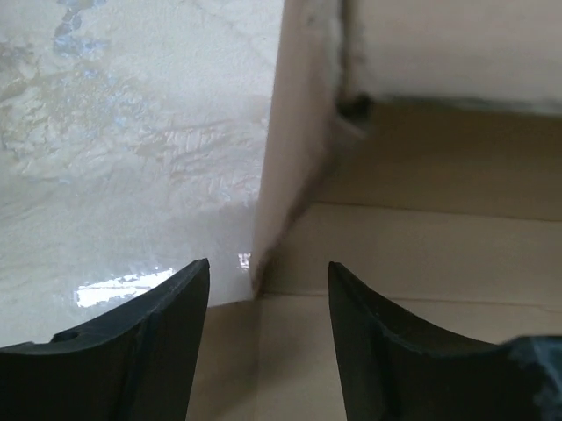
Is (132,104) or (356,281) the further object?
(132,104)

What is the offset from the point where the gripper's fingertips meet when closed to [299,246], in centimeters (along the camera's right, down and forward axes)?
(1.5, -0.5, 5.6)

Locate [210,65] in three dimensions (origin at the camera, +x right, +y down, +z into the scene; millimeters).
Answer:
(-52, -100, 230)

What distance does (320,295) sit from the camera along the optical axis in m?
0.198

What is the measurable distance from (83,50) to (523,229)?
0.314 m

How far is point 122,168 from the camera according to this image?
20.6cm

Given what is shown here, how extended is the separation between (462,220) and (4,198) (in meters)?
0.277

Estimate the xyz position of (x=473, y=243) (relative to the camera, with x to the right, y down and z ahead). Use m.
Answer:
(0.120, 0.019, 0.218)

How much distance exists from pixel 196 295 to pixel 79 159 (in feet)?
0.446

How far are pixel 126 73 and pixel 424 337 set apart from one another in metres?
0.234

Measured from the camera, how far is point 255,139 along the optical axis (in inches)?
8.67

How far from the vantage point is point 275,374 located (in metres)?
0.185

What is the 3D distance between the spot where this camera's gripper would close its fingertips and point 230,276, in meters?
0.056

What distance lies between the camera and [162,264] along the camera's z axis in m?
0.195

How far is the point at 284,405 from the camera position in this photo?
18.2 cm

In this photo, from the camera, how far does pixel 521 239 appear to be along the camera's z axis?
0.732 feet

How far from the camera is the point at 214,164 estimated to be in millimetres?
213

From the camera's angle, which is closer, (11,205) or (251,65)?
(11,205)

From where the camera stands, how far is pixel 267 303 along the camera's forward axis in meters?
0.194

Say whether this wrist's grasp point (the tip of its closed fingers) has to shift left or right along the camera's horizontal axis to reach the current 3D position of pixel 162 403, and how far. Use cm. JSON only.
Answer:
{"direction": "left", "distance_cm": 2.6}

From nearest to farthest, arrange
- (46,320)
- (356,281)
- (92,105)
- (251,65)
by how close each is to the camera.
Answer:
(356,281)
(46,320)
(92,105)
(251,65)

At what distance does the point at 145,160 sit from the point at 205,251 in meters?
0.068

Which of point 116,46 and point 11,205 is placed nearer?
point 11,205

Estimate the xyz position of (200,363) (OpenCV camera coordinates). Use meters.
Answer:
(-0.046, 0.080, 0.180)

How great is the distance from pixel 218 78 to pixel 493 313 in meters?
0.231

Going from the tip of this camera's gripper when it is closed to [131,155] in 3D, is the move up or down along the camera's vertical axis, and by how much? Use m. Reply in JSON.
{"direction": "up", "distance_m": 0.060}

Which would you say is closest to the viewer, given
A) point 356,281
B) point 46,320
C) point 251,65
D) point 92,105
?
point 356,281
